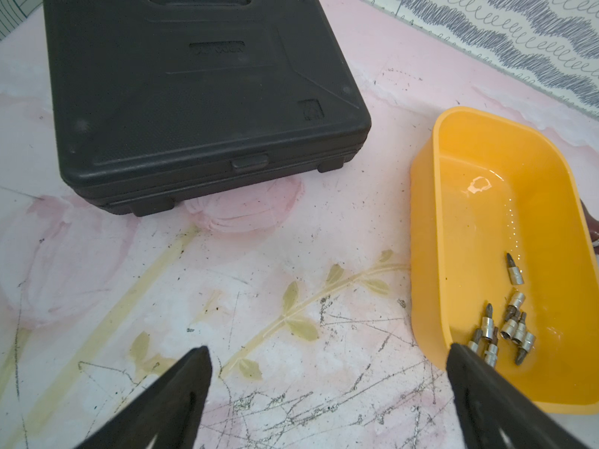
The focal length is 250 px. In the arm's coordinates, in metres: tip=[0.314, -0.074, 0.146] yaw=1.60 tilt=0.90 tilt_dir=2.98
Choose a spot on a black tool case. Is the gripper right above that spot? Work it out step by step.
Black tool case: at (207, 97)
Where the gripper would land: (292, 347)
Error right in the image ≈ -0.081 m
Error up in the image ≈ 0.163 m
Image right, in the arm's axes = (cos(yaw), sin(yaw)) = (cos(1.60), sin(1.60)) = (-0.029, 1.000)
Image up, in the arm's axes = (-sin(yaw), cos(yaw)) = (-1.000, -0.029)
Move = error right * image right + error up * image up = -0.081 * (-0.029, 1.000) + 0.163 * (-1.000, -0.029) = (-0.161, -0.086) m
New position = tip + move = (0.314, -0.074) + (-0.161, -0.086) = (0.153, -0.160) m
Distance to move = sqrt((-0.161)^2 + (-0.086)^2) = 0.183 m
Lined up (within 0.02 m)? 0.183 >= 0.02, so no
